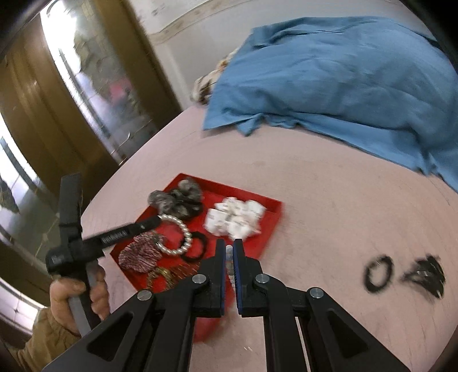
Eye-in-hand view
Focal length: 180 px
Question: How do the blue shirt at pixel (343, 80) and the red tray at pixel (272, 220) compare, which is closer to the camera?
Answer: Should be the red tray.

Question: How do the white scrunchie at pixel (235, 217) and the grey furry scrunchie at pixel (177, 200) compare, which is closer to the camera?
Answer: Should be the white scrunchie.

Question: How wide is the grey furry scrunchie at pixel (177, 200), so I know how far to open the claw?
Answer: My estimate is 0.086 meters.

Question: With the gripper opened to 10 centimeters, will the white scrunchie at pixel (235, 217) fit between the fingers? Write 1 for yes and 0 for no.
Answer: 1

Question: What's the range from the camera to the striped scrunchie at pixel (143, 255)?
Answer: Somewhere near 0.264 meters.

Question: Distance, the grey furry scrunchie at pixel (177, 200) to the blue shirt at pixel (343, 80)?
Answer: It's about 0.461 meters.

